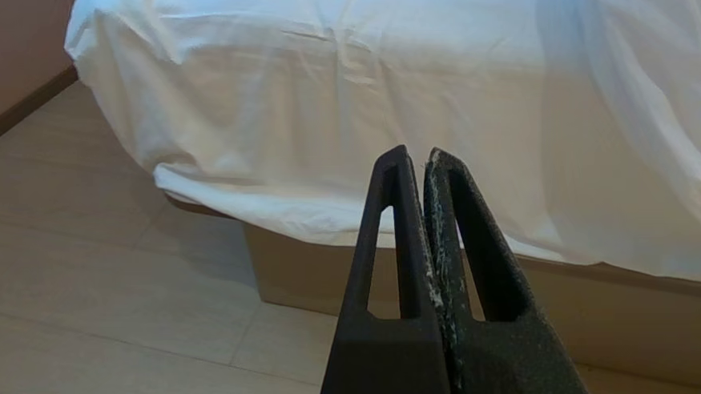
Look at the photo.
Prompt: What's the straight distance from pixel (3, 67) over to pixel (605, 273) in cm? No need to be exact.
Response: 148 centimeters

Prompt: What's the straight distance from pixel (697, 6) over to pixel (251, 375) in cm? No need to be exact.
Response: 77 centimeters

Prompt: What's the straight distance from pixel (659, 315) over to pixel (80, 123) in cm? No need to be exact.
Response: 139 centimeters

Prompt: Let me know the depth of pixel (674, 10). [cm] No need to be exact.
Response: 32 centimeters

Prompt: Give me the depth of pixel (697, 6). [cm] No need to be exact.
Response: 31 centimeters

Prompt: Which is at less depth: pixel (3, 67) or pixel (605, 273)?
Response: Pixel (605, 273)

Prompt: Farther one, pixel (659, 315) or pixel (80, 123)?
Response: Pixel (80, 123)

Prompt: How far off is pixel (251, 375) from whoever took this picture in cm? No need to be exact.
Response: 85 centimeters

